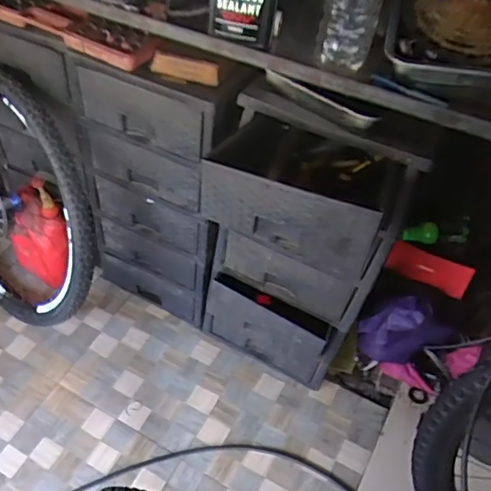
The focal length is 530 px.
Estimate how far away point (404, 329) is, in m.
1.277
